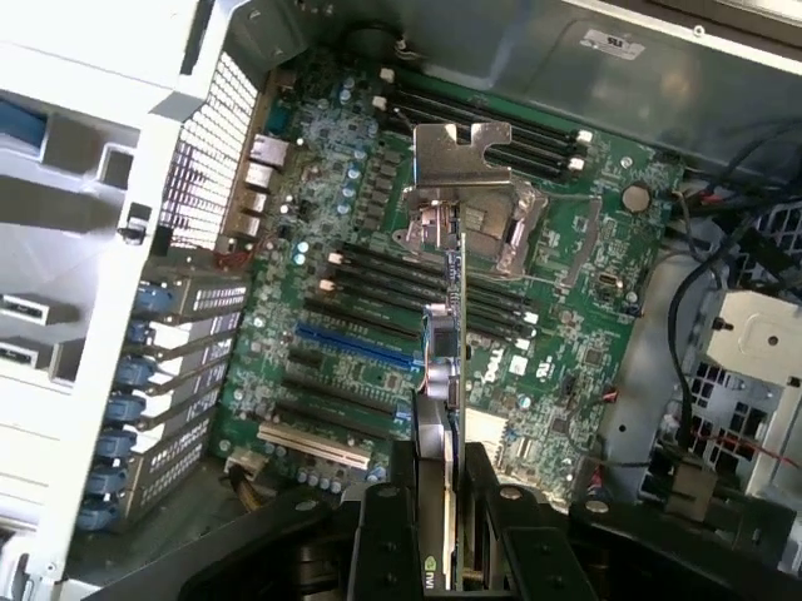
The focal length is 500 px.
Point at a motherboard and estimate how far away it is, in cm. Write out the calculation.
Pixel: (327, 368)
Endpoints: (258, 249), (623, 355)
Span in the image = sqrt((623 - 258)^2 + (355 - 249)^2) = 380 px
Physical span ≈ 28.6 cm
Distance = focal length * physical span / span in the image = 500 * 28.6 / 380 = 37.6 cm
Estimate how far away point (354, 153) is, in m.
0.36
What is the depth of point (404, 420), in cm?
37.2
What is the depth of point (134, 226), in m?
0.22
